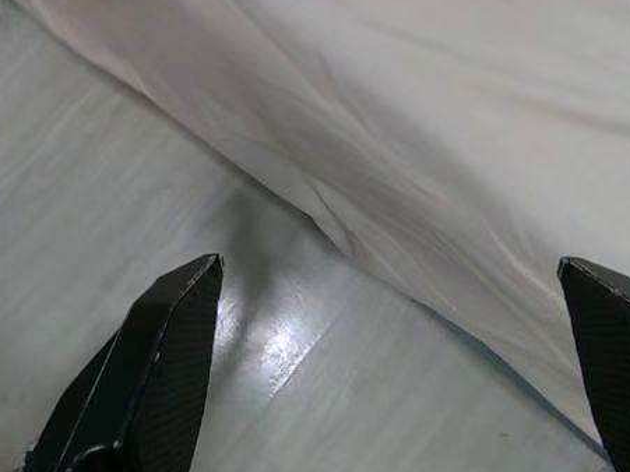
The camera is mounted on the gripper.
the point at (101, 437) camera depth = 7.0 centimetres.
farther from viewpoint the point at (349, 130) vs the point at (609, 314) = The point at (349, 130).
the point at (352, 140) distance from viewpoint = 30.2 centimetres.
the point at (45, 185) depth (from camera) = 65.5 centimetres.
